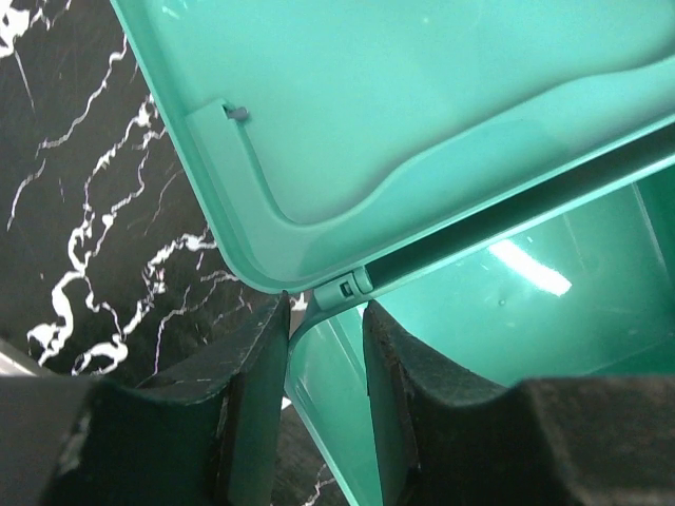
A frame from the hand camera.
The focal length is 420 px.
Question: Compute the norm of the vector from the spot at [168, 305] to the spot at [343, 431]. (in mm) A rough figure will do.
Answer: 164

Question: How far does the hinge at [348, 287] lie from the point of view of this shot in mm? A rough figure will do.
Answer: 150

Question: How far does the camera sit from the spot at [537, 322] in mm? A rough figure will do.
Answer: 262

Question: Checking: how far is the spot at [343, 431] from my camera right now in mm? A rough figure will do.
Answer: 163

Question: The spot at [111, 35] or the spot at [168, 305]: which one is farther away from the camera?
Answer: spot at [168, 305]

